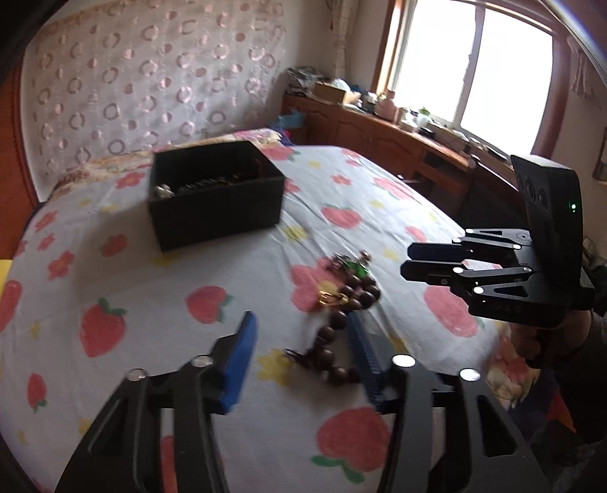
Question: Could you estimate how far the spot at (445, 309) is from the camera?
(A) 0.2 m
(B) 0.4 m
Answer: (A) 0.2 m

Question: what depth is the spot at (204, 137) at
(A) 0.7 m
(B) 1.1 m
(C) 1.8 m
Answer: (C) 1.8 m

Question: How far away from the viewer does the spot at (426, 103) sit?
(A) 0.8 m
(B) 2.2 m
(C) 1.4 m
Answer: (C) 1.4 m

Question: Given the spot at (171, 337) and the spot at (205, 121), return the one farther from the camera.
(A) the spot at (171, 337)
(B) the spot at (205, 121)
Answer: (B) the spot at (205, 121)

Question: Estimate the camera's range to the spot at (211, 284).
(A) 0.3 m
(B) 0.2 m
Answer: (B) 0.2 m

